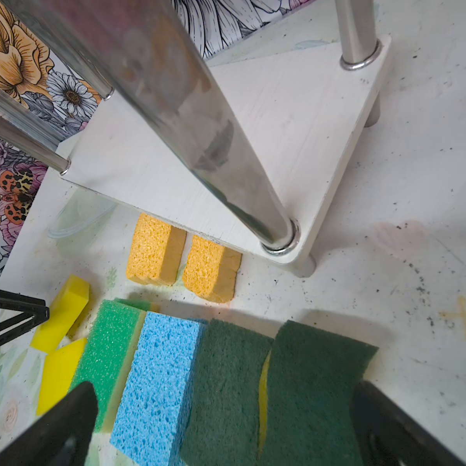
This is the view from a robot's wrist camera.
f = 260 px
Taking the green-topped sponge at (105, 363) as reference, the green sponge at (221, 434) appears on the right side in the photo.
Carrying the yellow sponge at (68, 303) to the blue sponge at (157, 397) means a horizontal move to the right in the frame.
the yellow sponge at (68, 303) is the destination; in depth from the camera, the green sponge at (221, 434) goes farther
The answer for where the yellow sponge at (68, 303) is vertically in the image relative to the blue sponge at (157, 397) is up.
Compared with the blue sponge at (157, 397), the yellow sponge at (68, 303) is, in distance from the camera, farther.
Considering only the image's vertical axis, the way the green sponge at (221, 434) lies from the green-topped sponge at (105, 363) is down.
